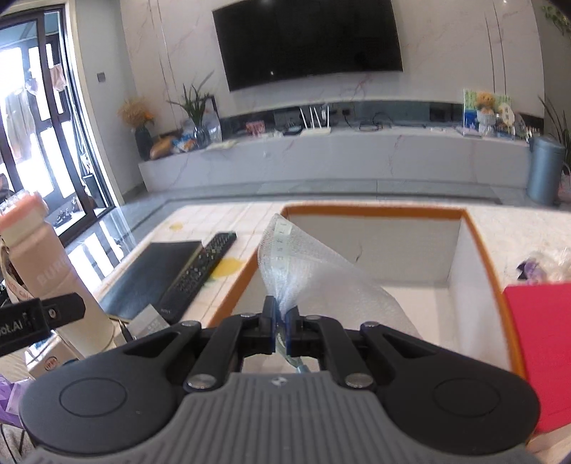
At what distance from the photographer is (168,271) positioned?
397 mm

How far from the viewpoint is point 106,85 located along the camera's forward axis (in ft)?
5.402

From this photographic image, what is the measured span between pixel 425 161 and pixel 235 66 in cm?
137.1

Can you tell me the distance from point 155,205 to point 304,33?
1.628m

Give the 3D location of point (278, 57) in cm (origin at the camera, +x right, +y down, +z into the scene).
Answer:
(-2.3, -115.8, 138.7)

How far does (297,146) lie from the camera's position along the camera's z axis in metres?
1.578

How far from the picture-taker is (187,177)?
77.72 inches

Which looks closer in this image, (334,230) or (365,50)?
(334,230)

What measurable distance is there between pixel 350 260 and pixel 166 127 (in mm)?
2264

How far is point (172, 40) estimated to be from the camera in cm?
151.4

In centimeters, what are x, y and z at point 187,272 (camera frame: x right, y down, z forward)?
(-14.3, 4.8, 38.3)

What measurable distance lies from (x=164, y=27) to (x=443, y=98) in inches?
83.82

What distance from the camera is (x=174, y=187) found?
208.1cm

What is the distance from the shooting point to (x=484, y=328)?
15.1 cm

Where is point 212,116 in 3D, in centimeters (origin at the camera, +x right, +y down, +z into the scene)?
(-52.9, -94.7, 182.5)

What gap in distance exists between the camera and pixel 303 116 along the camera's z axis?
5.379ft

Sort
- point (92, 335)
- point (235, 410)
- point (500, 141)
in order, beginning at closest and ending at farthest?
point (235, 410) < point (92, 335) < point (500, 141)

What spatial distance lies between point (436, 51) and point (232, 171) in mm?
1634

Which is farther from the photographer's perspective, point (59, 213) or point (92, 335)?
point (59, 213)

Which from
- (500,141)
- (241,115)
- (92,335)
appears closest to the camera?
(92,335)

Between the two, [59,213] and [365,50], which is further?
[59,213]

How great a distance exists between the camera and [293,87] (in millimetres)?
1567

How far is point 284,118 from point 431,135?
0.981 m
